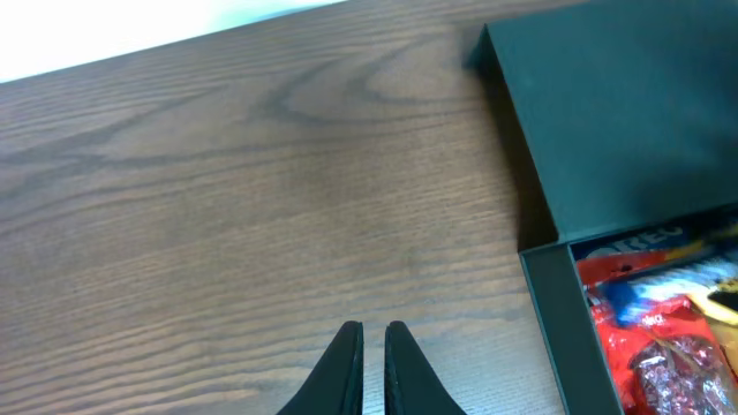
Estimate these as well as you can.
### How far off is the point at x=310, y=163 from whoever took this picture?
approximately 35.6 centimetres

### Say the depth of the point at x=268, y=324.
approximately 32.7 centimetres

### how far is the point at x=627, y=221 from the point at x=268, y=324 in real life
approximately 29.3 centimetres

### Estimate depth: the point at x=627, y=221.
approximately 25.9 centimetres

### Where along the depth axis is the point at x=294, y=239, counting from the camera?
approximately 34.2 centimetres

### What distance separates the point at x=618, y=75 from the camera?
approximately 28.2 centimetres

